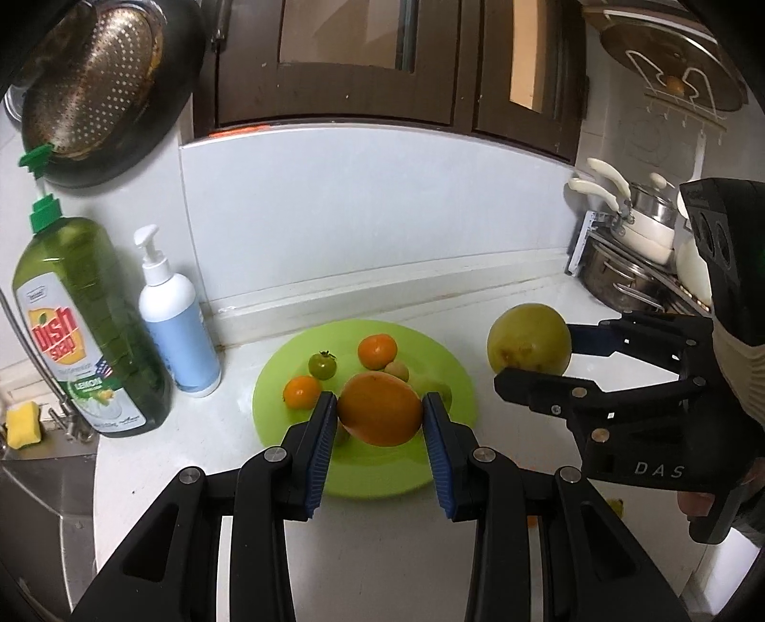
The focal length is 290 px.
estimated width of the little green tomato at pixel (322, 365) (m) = 0.031
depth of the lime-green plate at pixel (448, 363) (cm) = 32.2
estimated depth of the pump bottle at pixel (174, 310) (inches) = 8.4
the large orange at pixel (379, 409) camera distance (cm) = 10.9
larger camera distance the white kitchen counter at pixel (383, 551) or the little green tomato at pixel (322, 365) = little green tomato
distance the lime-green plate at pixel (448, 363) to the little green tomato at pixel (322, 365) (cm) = 13.9
